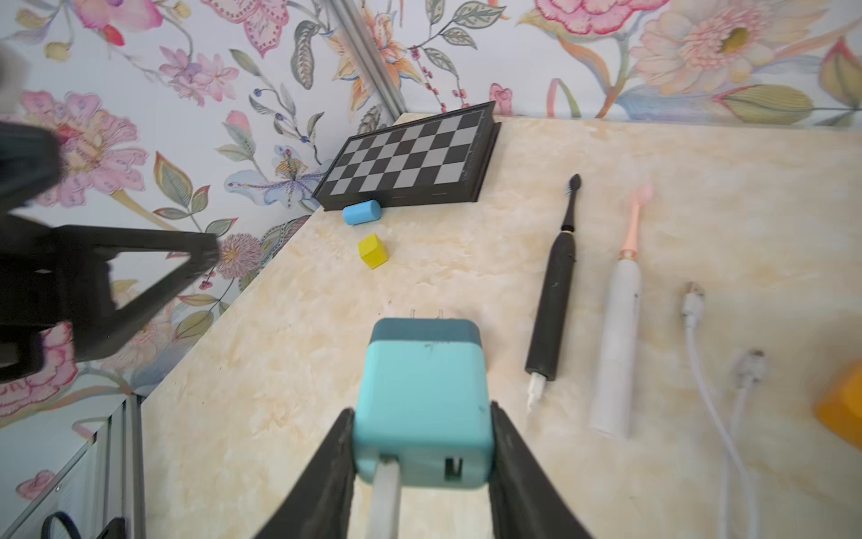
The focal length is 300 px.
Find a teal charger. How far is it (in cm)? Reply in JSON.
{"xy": [423, 407], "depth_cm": 8.3}
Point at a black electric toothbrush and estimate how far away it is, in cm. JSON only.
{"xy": [543, 356], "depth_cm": 24.3}
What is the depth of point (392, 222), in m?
0.459
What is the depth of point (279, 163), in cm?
59.2
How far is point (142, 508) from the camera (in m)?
0.374
